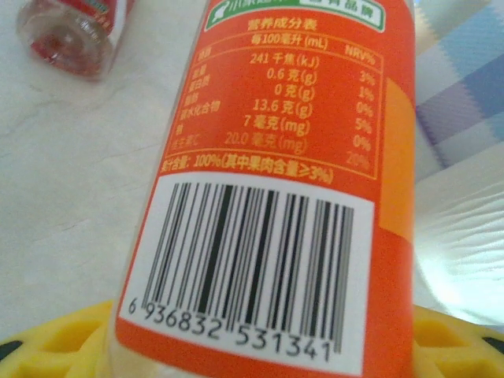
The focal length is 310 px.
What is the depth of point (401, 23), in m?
0.06
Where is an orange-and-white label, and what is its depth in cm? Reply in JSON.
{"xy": [270, 268], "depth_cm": 4.3}
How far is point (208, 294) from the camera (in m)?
0.04
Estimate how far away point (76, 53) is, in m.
0.23
